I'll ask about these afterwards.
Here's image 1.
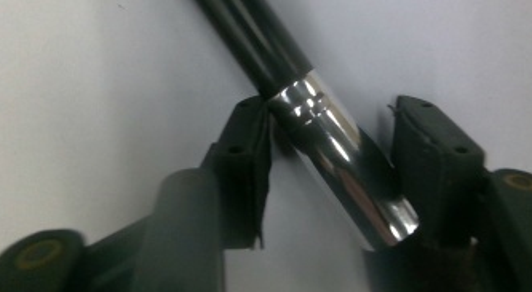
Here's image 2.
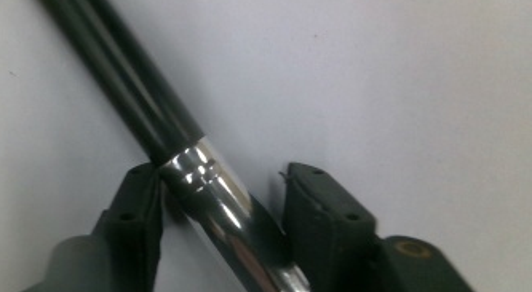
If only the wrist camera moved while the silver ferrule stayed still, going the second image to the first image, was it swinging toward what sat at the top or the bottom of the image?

the bottom

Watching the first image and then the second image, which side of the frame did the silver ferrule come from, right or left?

right

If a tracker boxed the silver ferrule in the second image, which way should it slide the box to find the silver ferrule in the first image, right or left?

right

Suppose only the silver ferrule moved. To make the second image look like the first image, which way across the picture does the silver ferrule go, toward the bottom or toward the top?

toward the top

